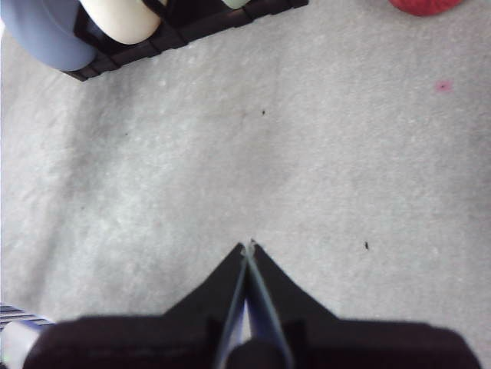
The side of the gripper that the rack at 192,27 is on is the left.
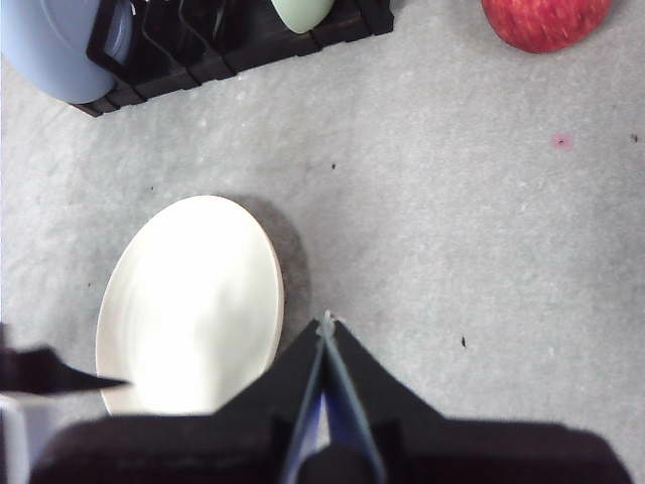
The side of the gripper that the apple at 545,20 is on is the right.
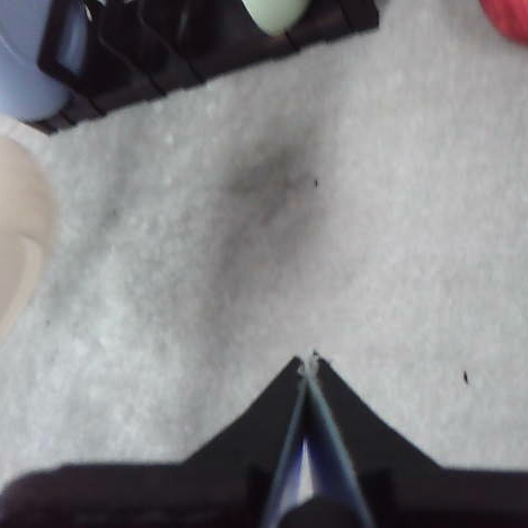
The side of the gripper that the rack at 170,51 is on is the left.
